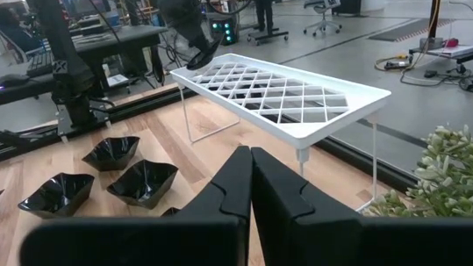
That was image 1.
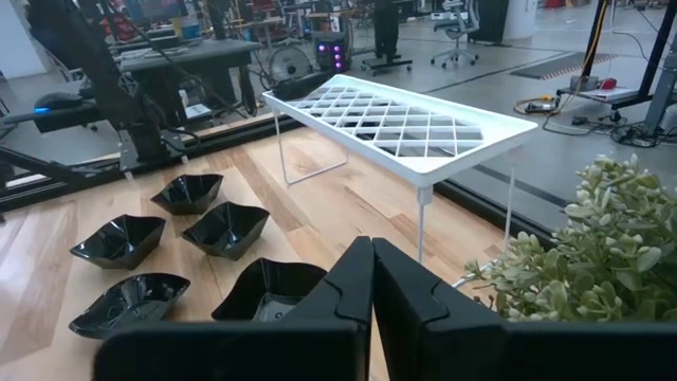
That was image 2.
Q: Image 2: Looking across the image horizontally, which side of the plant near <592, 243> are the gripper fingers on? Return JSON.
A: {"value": "left"}
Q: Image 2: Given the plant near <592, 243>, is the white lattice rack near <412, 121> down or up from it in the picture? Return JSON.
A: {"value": "up"}
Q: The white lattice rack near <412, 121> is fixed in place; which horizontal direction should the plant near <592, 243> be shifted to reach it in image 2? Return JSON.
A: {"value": "left"}
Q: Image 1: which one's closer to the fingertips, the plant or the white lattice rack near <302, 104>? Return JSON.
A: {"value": "plant"}
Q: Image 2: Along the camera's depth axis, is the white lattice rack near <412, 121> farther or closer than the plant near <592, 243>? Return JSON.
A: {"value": "farther"}
